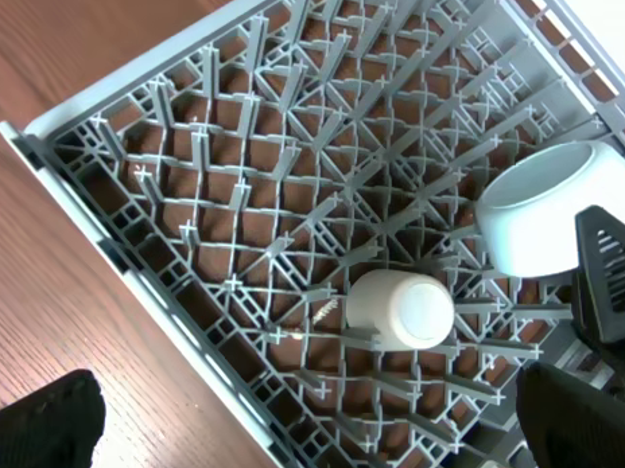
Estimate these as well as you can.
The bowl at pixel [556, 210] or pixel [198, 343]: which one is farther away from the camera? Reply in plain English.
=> Of the bowl at pixel [556, 210] and pixel [198, 343], the one sitting further away is pixel [198, 343].
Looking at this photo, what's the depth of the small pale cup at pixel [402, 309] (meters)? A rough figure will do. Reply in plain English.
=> The small pale cup at pixel [402, 309] sits 0.34 meters from the camera.
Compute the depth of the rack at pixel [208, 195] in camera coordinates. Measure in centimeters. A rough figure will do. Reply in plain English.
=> From where the picture was taken, the rack at pixel [208, 195] is about 42 centimeters away.
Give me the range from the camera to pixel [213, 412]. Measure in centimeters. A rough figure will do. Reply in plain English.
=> Pixel [213, 412] appears at a camera distance of 39 centimeters.
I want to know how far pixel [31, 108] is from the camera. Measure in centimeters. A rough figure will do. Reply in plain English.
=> Measured from the camera, pixel [31, 108] is 41 centimeters away.
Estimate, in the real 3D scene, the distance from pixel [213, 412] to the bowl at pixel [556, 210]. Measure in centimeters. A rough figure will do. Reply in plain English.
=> Pixel [213, 412] and the bowl at pixel [556, 210] are 32 centimeters apart.
